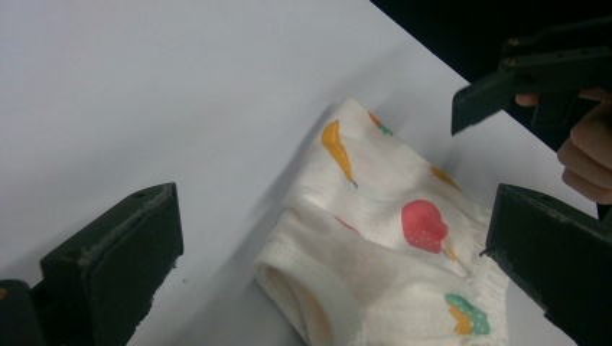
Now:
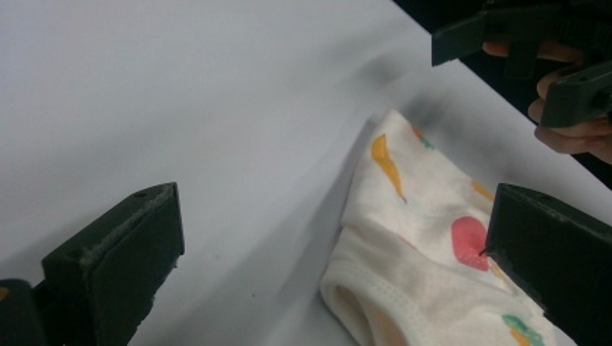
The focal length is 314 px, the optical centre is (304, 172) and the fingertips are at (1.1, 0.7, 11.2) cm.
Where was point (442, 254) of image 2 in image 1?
[390, 237]
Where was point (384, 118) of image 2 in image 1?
[340, 106]
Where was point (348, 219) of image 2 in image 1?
[287, 201]
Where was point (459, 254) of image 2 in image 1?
[410, 237]
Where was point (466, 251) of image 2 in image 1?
[418, 234]
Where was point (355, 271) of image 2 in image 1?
[286, 252]
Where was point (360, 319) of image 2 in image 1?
[292, 300]
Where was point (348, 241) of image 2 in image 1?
[284, 223]
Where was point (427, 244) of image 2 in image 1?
[376, 227]
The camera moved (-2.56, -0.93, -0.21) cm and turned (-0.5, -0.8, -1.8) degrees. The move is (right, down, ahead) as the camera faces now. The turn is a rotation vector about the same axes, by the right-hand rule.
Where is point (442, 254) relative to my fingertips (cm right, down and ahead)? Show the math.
Same point in image 1: (390, 237)
Lens distortion: small
Corrected for the turn = (390, 237) rotated by (0.5, 0.8, 1.8) degrees = (393, 237)
Parallax in x = 393 − 442 = -49 px
Pixels from centre = 393 − 304 = 89 px
Depth = (focal length × move right − pixels from centre × move ahead) / parallax = (314 × (-2.56) − 89 × (-0.21)) / (-49) = (-803.84 − (-18.69)) / (-49) = -785.15 / (-49) = 16.0 cm
Right of the camera = (x − centre x) × depth / focal length = (442 − 304) × 16.0 / 314 = 7.0 cm
Down from the camera = (y − centre y) × depth / focal length = (254 − 172) × 16.0 / 314 = 4.2 cm
Offset = (right, down, depth) − fingertips = (7.0, 4.2, 16.0) − (1.1, 0.7, 11.2) = (5.9, 3.5, 4.8) cm
Between the fingers? no
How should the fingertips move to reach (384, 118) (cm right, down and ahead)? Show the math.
Same point in image 1: (340, 106)
Lens distortion: small
Corrected for the turn = (340, 106) rotated by (0.5, 0.8, 1.8) degrees = (347, 104)
Parallax in x = 347 − 384 = -37 px
Pixels from centre = 347 − 304 = 43 px
Depth = (focal length × move right − pixels from centre × move ahead) / parallax = (314 × (-2.56) − 43 × (-0.21)) / (-37) = (-803.84 − (-9.03)) / (-37) = -794.81 / (-37) = 21.5 cm
Right of the camera = (x − centre x) × depth / focal length = (384 − 304) × 21.5 / 314 = 5.5 cm
Down from the camera = (y − centre y) × depth / focal length = (118 − 172) × 21.5 / 314 = -3.7 cm
Offset = (right, down, depth) − fingertips = (5.5, -3.7, 21.5) − (1.1, 0.7, 11.2) = (4.4, -4.4, 10.3) cm
Between the fingers? no
